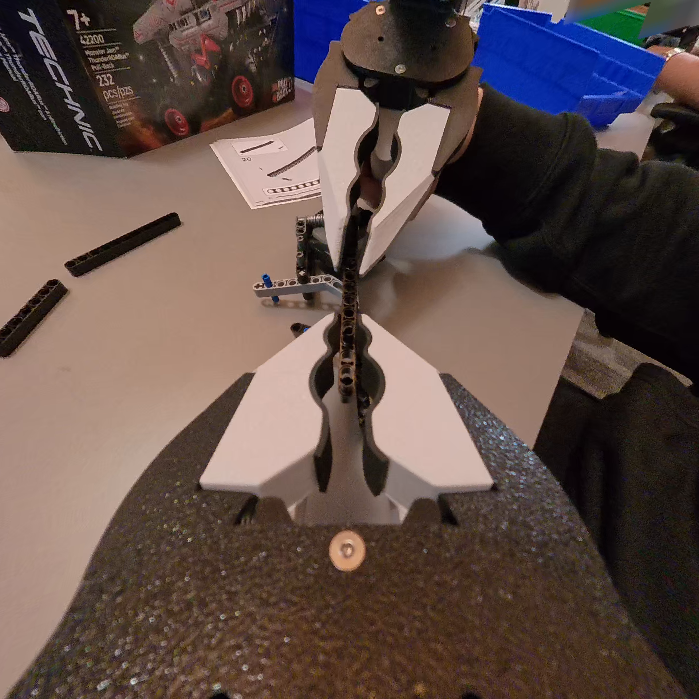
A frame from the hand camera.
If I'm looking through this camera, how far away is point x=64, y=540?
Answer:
It's 12.7 centimeters away.
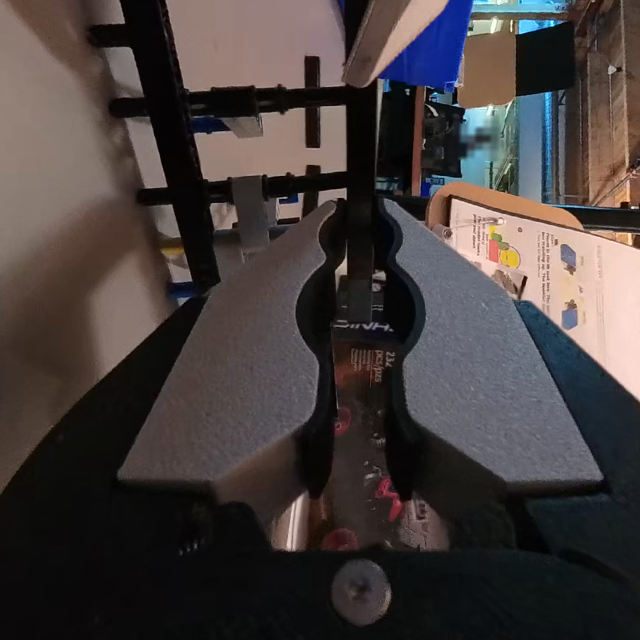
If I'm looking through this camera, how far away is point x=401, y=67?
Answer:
It's 45.1 centimeters away.
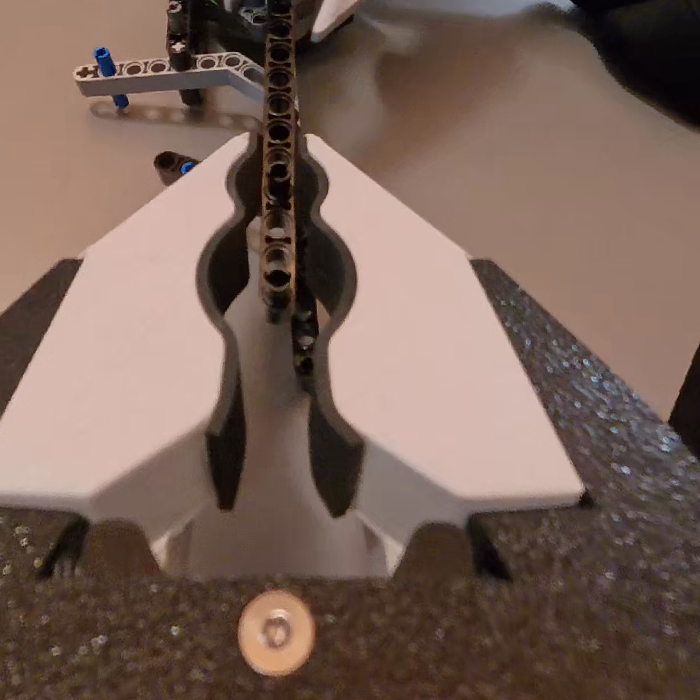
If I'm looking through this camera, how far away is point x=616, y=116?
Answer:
It's 25.6 centimeters away.
